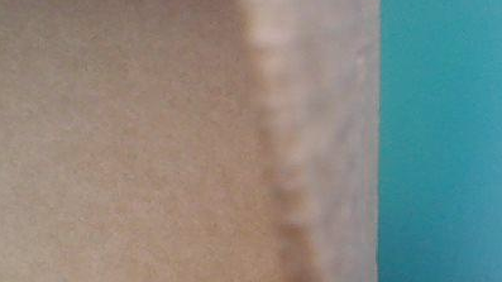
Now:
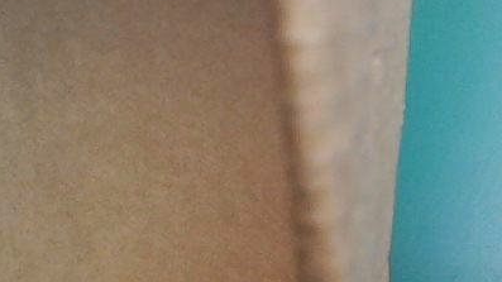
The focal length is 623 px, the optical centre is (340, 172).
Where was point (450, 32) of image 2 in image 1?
[393, 46]
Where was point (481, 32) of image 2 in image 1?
[414, 42]
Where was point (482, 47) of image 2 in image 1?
[415, 52]
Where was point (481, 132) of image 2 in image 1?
[418, 111]
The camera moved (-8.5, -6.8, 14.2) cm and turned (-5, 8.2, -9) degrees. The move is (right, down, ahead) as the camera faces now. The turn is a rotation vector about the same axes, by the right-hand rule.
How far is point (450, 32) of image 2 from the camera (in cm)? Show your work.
Same point in image 1: (393, 46)
Lens distortion: small
With the camera's turn undone = (393, 46) rotated by (5, -8.2, 9) degrees = (328, -8)
Shift in x = 328 - 450 = -122 px
Pixels from centre = 328 - 340 = -12 px
Depth = (focal length · move right - pixels from centre · move ahead) / shift = (623 · (-8.5) - (-12) · 14.2) / (-122) = (-5295.5 - (-170.4)) / (-122) = -5125.1 / (-122) = 42.0 cm
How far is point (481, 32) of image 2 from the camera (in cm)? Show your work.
Same point in image 1: (414, 42)
Lens distortion: small
With the camera's turn undone = (414, 42) rotated by (5, -8.2, 9) degrees = (349, -8)
Shift in x = 349 - 481 = -132 px
Pixels from centre = 349 - 340 = 9 px
Depth = (focal length · move right - pixels from centre · move ahead) / shift = (623 · (-8.5) - 9 · 14.2) / (-132) = (-5295.5 - 127.8) / (-132) = -5423.3 / (-132) = 41.1 cm
